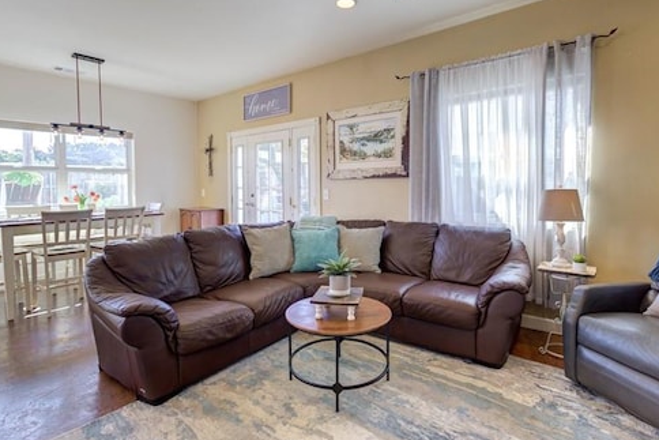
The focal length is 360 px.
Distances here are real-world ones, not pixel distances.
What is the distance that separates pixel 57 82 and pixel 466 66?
5.11 metres

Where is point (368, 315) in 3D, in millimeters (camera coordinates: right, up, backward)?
(241, -577, -2272)

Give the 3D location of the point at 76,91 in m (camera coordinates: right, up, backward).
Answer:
(-3.44, 1.76, -4.88)

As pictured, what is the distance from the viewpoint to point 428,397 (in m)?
2.17

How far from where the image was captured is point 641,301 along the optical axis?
89.7 inches

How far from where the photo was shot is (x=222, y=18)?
3175 mm

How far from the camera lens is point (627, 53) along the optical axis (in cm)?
254

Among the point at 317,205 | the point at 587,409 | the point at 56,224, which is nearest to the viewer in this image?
the point at 587,409

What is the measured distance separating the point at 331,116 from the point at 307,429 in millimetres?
3355

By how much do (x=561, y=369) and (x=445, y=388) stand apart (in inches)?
33.8

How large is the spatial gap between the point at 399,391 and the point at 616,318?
51.8 inches

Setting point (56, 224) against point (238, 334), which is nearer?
point (238, 334)

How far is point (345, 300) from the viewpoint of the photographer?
2.27 meters

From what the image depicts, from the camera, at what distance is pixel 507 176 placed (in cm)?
308

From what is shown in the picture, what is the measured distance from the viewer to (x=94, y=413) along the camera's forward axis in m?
2.09

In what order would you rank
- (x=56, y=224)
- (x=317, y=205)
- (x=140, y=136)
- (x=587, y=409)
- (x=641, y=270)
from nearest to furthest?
(x=587, y=409)
(x=641, y=270)
(x=56, y=224)
(x=317, y=205)
(x=140, y=136)

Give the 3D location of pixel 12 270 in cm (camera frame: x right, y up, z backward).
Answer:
(-293, -45, -344)

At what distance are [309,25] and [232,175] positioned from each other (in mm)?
3020

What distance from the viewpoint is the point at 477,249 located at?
119 inches

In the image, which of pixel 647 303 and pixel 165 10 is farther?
pixel 165 10

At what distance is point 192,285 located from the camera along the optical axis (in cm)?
284

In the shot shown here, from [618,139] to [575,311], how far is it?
1389 millimetres
